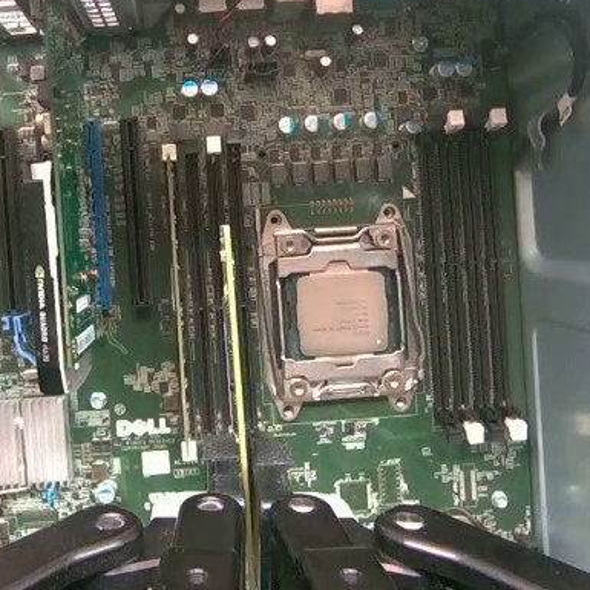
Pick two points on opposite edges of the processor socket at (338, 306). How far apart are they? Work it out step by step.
Physical size ≈ 8.2 cm
Opposite edges: (333, 228), (346, 398)
Size in the image = √((346 - 333)² + (398 - 228)²) = 170 px
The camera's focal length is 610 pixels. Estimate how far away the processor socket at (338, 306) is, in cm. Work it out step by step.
Distance = focal length · physical size / size in the image = 610 · 8.2 / 170 = 29.4 cm
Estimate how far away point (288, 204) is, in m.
0.298
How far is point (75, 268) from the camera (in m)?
0.244
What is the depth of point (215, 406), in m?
0.295
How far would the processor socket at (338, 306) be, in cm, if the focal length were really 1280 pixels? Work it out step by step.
Distance = focal length · physical size / size in the image = 1280 · 8.2 / 170 = 61.7 cm
